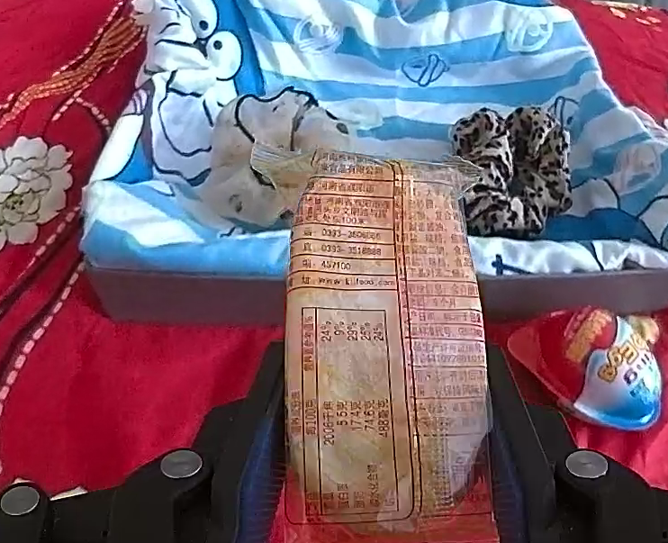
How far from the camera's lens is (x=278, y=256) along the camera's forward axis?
0.763 feet

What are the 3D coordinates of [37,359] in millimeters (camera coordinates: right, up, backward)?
(-141, -44, -236)

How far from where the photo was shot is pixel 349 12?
0.358 m

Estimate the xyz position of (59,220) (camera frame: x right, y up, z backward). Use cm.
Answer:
(-15.3, 2.5, -28.3)

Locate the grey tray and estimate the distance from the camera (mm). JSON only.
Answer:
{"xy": [184, 295], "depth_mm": 242}

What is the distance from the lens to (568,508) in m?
0.073

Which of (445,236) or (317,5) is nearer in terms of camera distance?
(445,236)

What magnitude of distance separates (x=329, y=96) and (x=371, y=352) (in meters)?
0.307

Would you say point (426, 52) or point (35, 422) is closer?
point (35, 422)

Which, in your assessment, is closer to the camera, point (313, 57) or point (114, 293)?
point (114, 293)

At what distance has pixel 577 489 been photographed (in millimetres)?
72

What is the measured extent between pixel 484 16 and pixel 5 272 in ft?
1.119

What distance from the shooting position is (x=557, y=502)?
2.94 inches

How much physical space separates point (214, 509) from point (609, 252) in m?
0.226

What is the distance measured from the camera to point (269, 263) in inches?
9.13

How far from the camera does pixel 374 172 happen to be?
119 mm

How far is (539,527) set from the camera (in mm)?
70

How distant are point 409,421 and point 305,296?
30mm
